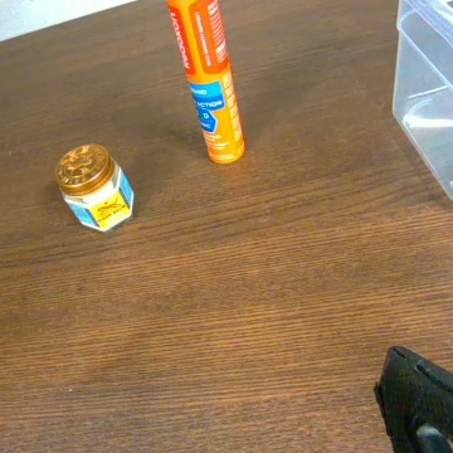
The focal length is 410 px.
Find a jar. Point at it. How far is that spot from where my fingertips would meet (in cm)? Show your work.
Where the fingertips would meet: pixel (182, 372), depth ≈ 9.5 cm
Jar: pixel (95, 189), depth ≈ 26.3 cm
Ahead = object depth − fingertip depth = 26.3 − 9.5 = 16.8 cm
Right of the fingertips ≈ -5.8 cm
Down from the fingertips ≈ -5.8 cm
Straight-line distance = √(ahead² + right² + down²) = √(16.8² + (-5.8)² + (-5.8)²) = 18.7 cm
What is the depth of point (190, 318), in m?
0.235
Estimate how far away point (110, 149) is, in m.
0.354
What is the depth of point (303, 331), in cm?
21.4
